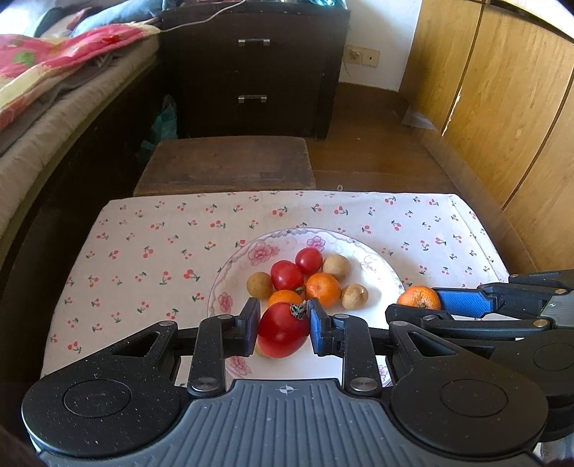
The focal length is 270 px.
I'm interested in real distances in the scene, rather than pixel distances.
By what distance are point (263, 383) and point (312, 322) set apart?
0.066 m

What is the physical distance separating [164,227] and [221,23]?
666 millimetres

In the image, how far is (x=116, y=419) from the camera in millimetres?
41

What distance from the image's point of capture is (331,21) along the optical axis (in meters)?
0.596

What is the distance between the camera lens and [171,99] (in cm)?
70.0

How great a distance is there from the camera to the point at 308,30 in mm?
618

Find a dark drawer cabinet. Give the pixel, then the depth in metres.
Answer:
[253, 68], 0.706 metres

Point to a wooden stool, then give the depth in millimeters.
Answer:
[225, 165], 405 millimeters

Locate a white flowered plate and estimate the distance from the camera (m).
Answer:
(373, 268), 0.273 m

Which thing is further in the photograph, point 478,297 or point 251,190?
point 251,190

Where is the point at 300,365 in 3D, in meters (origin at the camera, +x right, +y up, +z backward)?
(0.012, -0.108, -0.221)

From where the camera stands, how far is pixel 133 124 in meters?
0.514

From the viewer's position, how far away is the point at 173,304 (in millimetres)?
254

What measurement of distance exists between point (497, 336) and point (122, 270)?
1.106 feet

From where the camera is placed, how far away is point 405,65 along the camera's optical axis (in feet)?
3.388

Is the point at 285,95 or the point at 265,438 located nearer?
the point at 265,438

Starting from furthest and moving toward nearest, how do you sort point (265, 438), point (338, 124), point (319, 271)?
point (338, 124) → point (319, 271) → point (265, 438)

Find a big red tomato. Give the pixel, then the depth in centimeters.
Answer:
(282, 334), 13.1 centimeters

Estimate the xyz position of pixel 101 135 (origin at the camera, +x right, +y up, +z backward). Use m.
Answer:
(-0.340, 0.198, -0.380)

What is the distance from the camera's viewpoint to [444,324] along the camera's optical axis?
10.8 cm

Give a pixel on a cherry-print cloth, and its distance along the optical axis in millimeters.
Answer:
[150, 247], 297 millimeters

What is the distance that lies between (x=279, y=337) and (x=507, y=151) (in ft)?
2.849
